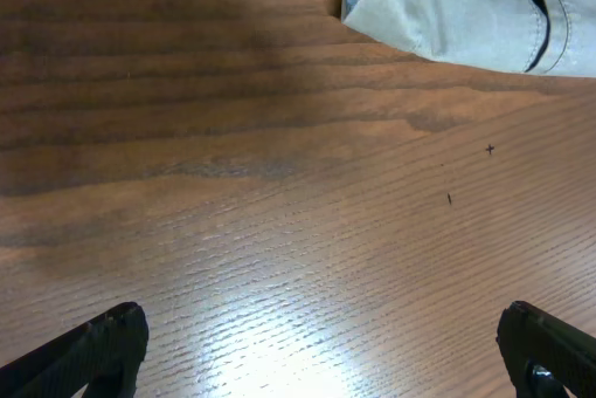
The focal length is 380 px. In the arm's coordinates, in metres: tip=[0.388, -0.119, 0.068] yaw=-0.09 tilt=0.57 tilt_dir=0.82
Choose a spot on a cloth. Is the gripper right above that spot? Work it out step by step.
Cloth: at (464, 21)
Where the gripper would land: (258, 262)
Error right in the image: about 0.096 m
Error up in the image: about 0.114 m
Image right, in the arm's axes = (cos(yaw), sin(yaw)) = (cos(-0.09), sin(-0.09)) = (0.996, -0.090)
Image up, in the arm's axes = (-sin(yaw), cos(yaw)) = (0.090, 0.996)
Move = error right * image right + error up * image up = 0.096 * (0.996, -0.090) + 0.114 * (0.090, 0.996) = (0.106, 0.105) m
New position = tip + move = (0.388, -0.119) + (0.106, 0.105) = (0.494, -0.014) m
Length of the move = sqrt(0.106^2 + 0.105^2) = 0.149 m
Lined up (within 0.02 m)? 0.149 >= 0.02, so no
